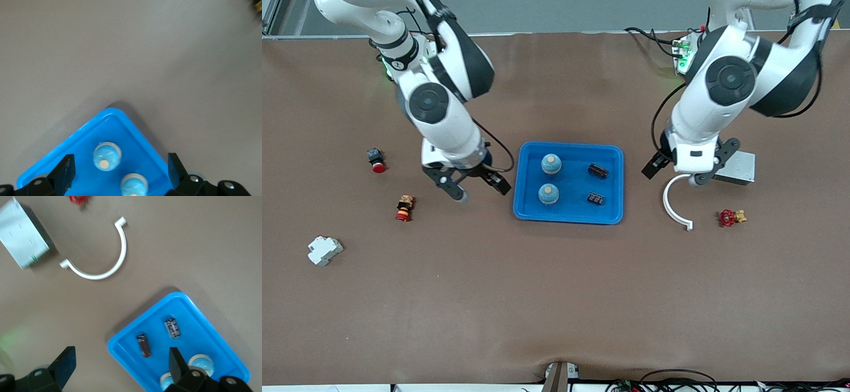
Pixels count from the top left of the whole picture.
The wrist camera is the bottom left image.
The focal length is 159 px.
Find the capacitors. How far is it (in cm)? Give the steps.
Position in the image: (143, 345)
Endpoints: (140, 334), (148, 357)
Size in pixels = sqrt((148 - 140)^2 + (357 - 334)^2) = 24 px
Physical size: about 6.8 cm
Distance from the camera = focal length * physical size / size in pixels = 159 * 6.8 / 24 = 45.1 cm
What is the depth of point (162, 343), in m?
0.45
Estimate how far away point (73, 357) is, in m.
0.15
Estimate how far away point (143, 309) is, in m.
0.44
